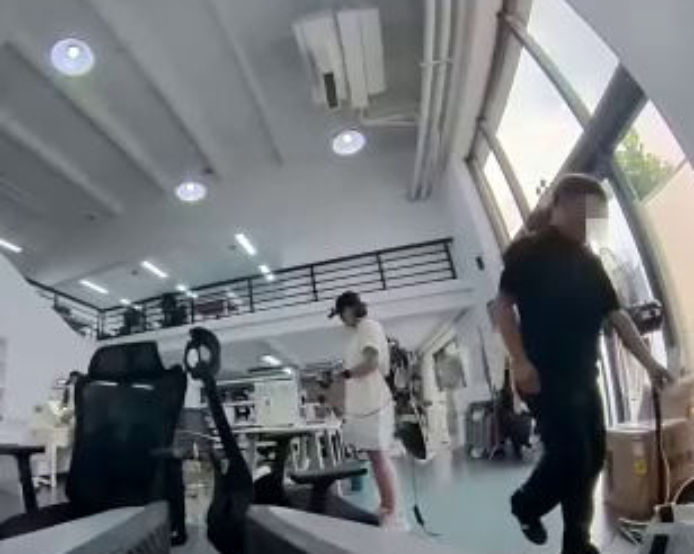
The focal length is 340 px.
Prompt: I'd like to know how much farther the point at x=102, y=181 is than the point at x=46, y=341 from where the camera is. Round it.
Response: by 288 centimetres

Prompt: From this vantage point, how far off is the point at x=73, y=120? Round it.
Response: I'd estimate 480 centimetres.

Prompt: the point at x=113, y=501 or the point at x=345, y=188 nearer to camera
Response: It looks like the point at x=113, y=501 is nearer.

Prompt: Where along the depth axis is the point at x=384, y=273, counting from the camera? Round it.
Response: Estimated at 678 centimetres.

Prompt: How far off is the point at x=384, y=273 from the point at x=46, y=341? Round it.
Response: Looks like 591 centimetres.

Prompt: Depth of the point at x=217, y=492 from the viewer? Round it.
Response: Looks like 101 centimetres.

